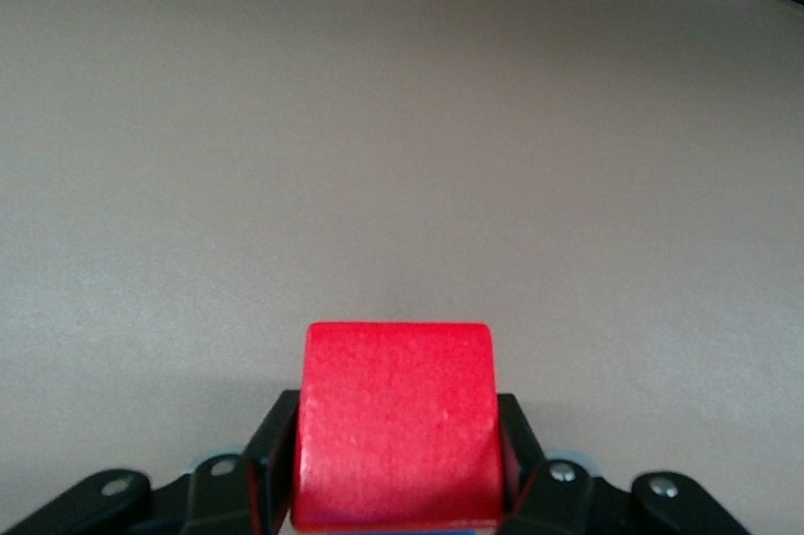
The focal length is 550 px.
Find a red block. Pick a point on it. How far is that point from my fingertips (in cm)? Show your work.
Where the fingertips would meet: pixel (404, 423), depth: about 16.4 cm
Red block: pixel (397, 441), depth: about 13.5 cm
Ahead = object depth - fingertip depth = 13.5 - 16.4 = -2.9 cm
Right of the fingertips: about 0.0 cm
Down from the fingertips: about -0.6 cm
Straight-line distance = sqrt(ahead^2 + right^2 + down^2) = sqrt((-2.9)^2 + 0.0^2 + (-0.6)^2) = 3.0 cm
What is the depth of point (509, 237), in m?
0.263
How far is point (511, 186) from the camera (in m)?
0.272
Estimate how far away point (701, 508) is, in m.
0.102
